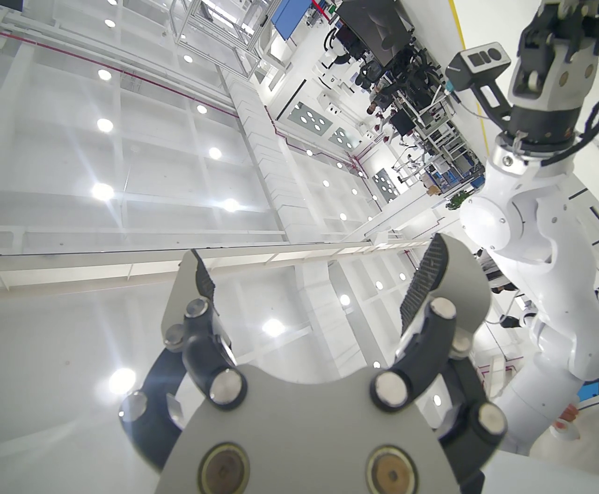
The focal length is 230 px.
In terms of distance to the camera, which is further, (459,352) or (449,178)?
(449,178)

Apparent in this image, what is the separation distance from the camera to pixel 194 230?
3.127 metres

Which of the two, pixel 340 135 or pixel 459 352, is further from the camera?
pixel 340 135

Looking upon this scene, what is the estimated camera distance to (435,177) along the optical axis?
5.042 meters

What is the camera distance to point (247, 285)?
10.653ft

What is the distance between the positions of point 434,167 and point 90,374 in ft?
22.186

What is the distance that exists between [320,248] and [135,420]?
3815 millimetres

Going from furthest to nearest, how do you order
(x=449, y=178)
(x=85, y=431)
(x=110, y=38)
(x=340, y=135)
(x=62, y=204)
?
(x=340, y=135) → (x=449, y=178) → (x=110, y=38) → (x=62, y=204) → (x=85, y=431)

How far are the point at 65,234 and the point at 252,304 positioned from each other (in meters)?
2.314

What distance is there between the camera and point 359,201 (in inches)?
247.73

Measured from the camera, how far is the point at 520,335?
182.19 inches

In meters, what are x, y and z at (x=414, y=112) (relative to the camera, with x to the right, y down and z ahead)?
(2.162, -2.344, 4.133)

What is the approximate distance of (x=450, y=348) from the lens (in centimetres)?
6.7

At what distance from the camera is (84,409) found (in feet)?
6.269

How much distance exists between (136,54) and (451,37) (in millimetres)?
4792

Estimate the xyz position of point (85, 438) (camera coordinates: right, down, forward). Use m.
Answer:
(-2.080, 1.947, 1.827)

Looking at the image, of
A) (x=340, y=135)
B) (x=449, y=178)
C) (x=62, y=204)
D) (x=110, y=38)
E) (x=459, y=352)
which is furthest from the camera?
(x=340, y=135)

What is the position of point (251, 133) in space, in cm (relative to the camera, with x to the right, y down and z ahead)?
(-98.7, -205.0, 440.7)

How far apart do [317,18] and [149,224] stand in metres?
4.738

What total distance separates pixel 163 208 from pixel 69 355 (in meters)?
1.948

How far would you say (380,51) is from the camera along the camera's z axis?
338.6 cm

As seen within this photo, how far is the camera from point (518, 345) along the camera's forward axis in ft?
15.060

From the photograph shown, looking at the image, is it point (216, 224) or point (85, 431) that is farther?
point (216, 224)
